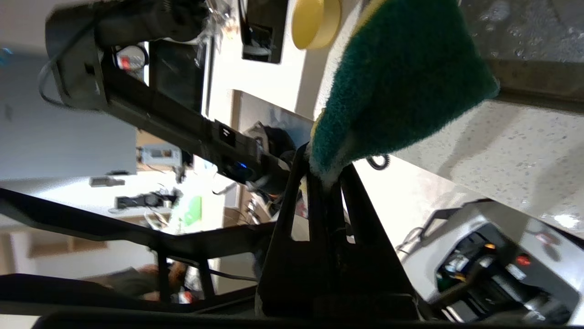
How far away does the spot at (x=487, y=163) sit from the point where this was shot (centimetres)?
Around 32.4 cm.
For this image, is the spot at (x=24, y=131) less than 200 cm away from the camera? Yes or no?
Yes.
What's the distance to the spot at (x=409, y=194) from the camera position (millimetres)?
It's roughly 1452 mm from the lens.
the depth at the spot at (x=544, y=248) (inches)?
About 29.9 in from the camera.
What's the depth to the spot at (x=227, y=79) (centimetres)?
The camera is 120.3 cm from the spot at (x=227, y=79).
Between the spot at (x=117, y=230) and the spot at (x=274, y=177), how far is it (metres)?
They're about 0.422 m apart.
